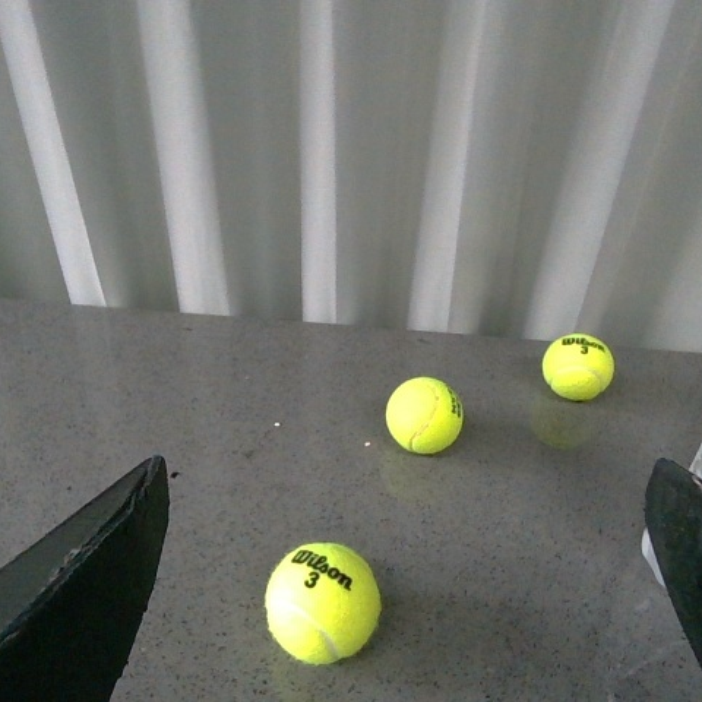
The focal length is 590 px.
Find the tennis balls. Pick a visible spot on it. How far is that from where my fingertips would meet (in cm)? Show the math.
Where the fingertips would meet: at (400, 482), depth ≈ 10.2 cm
Tennis balls: at (322, 603), depth ≈ 32.7 cm
Forward = object depth - fingertip depth = 32.7 - 10.2 = 22.5 cm
Right of the fingertips ≈ -2.4 cm
Down from the fingertips ≈ 11.6 cm
Straight-line distance = √(forward² + right² + down²) = √(22.5² + (-2.4)² + 11.6²) = 25.4 cm
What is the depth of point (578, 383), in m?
0.581
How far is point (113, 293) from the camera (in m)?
0.725
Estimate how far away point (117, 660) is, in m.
0.083
